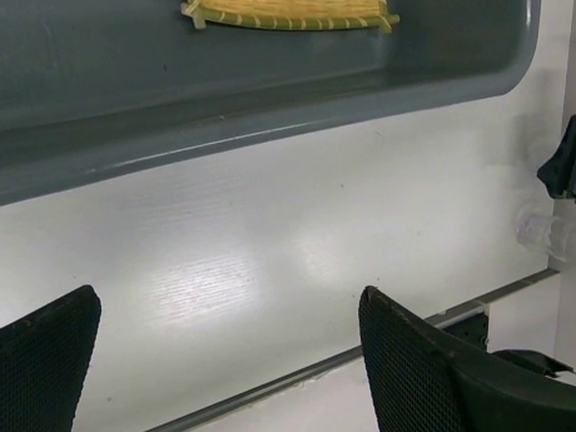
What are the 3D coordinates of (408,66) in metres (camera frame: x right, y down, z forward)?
(0.115, -0.143, 0.492)

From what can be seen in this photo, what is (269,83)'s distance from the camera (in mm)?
451

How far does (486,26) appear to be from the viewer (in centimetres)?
43.9

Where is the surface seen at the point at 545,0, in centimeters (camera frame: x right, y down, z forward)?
(33.2, -27.9, 67.6)

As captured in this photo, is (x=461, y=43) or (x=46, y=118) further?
(x=461, y=43)

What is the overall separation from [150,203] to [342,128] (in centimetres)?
21.7

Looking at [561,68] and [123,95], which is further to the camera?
[561,68]

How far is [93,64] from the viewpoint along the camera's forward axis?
36.1 cm

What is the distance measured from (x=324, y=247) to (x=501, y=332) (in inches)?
15.09

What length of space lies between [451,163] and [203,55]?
0.352 metres

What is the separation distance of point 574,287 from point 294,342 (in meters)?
0.526

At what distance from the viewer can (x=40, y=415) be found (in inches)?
4.04

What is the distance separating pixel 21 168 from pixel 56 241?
6.44 inches

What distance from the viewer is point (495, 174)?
2.227 ft

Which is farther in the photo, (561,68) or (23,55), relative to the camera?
(561,68)

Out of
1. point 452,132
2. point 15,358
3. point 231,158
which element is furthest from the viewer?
point 452,132

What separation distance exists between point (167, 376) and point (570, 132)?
20.26 inches

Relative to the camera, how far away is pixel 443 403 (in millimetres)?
86

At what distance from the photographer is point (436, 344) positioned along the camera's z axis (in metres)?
0.098

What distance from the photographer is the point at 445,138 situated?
60.9cm

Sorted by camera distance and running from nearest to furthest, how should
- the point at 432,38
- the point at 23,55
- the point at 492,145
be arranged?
the point at 23,55 → the point at 432,38 → the point at 492,145

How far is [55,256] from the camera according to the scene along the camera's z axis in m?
0.369

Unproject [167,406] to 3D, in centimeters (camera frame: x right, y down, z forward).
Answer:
(-11.4, 18.0, 44.9)
